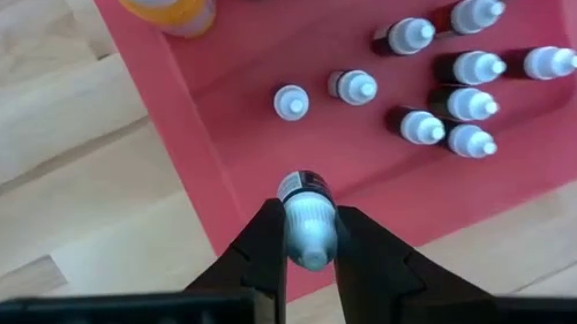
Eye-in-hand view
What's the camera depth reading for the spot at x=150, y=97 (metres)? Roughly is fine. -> 0.15 m
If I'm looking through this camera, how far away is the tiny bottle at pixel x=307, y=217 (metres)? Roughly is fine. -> 0.10 m
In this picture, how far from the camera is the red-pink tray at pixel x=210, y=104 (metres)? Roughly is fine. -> 0.22 m
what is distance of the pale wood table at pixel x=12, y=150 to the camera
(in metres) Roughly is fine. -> 0.21 m
